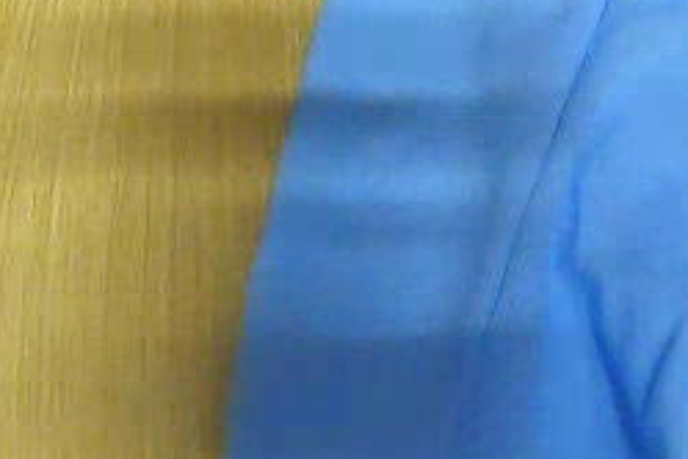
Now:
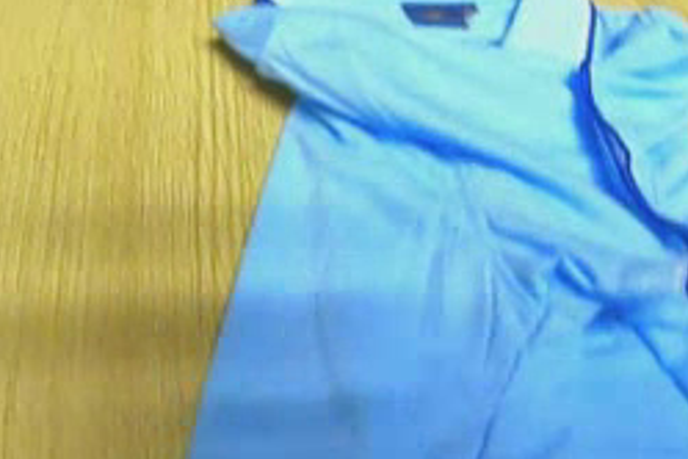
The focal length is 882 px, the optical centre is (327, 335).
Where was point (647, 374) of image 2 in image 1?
out of view
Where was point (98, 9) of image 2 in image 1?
out of view
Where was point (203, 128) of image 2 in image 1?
out of view
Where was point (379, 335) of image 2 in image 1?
out of view
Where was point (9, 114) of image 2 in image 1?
out of view
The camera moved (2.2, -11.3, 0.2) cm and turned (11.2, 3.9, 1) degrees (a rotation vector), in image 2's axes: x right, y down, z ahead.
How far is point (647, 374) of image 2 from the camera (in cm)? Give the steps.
Same point in image 1: out of view, so can't triangulate
Estimated depth ≈ 31.1 cm
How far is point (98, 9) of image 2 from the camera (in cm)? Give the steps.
Same point in image 1: out of view, so can't triangulate
Estimated depth ≈ 42.2 cm
